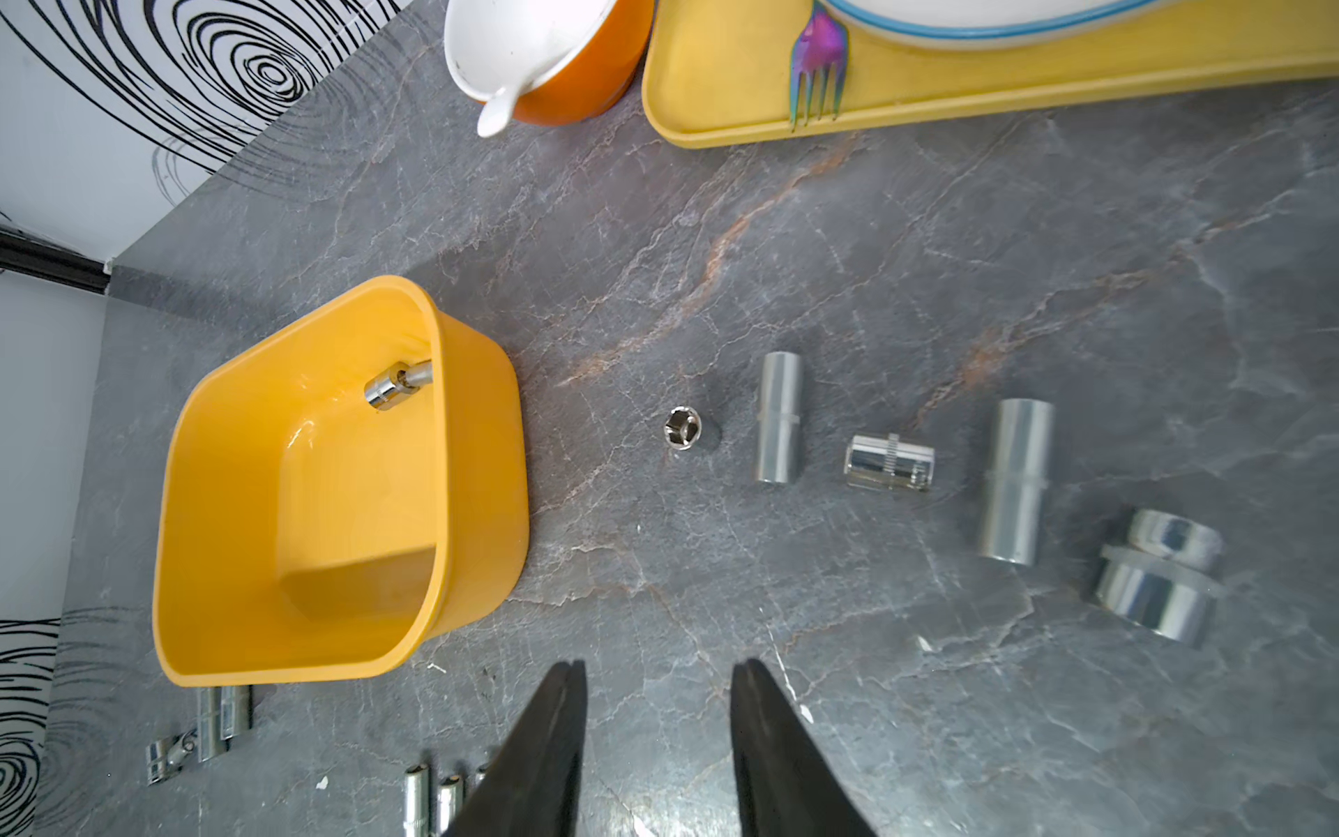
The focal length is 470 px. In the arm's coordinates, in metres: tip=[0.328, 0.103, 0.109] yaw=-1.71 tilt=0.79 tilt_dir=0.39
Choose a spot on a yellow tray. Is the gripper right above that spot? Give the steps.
Yellow tray: pixel (718, 59)
Where the gripper would land: (776, 606)
Gap right in the picture: about -0.015 m
Gap up in the picture: about 0.236 m
Picture right, in the arm's axes = (cos(yaw), sin(yaw)) = (cos(-1.71), sin(-1.71)) = (-0.139, -0.990)
Picture up, in the arm's axes = (-sin(yaw), cos(yaw)) = (0.990, -0.139)
Move = gap right * picture right + gap up * picture up = -0.015 * (-0.139, -0.990) + 0.236 * (0.990, -0.139) = (0.236, -0.018) m
New position = tip + move = (0.328, 0.103) + (0.236, -0.018) = (0.564, 0.085) m
Length of the move = sqrt(0.236^2 + (-0.018)^2) = 0.237 m
Lined up (within 0.02 m)? 0.237 >= 0.02, so no
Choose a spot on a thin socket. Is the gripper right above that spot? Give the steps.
Thin socket: pixel (783, 367)
Where the gripper would land: (776, 606)
Gap right in the picture: about 0.010 m
Gap up in the picture: about 0.085 m
Picture right, in the arm's axes = (cos(yaw), sin(yaw)) = (cos(-1.71), sin(-1.71)) = (-0.139, -0.990)
Picture up, in the arm's axes = (-sin(yaw), cos(yaw)) = (0.990, -0.139)
Move = gap right * picture right + gap up * picture up = 0.010 * (-0.139, -0.990) + 0.085 * (0.990, -0.139) = (0.083, -0.022) m
New position = tip + move = (0.328, 0.103) + (0.083, -0.022) = (0.411, 0.081) m
Length of the move = sqrt(0.083^2 + (-0.022)^2) = 0.086 m
Lined up (within 0.02 m)? 0.086 >= 0.02, so no
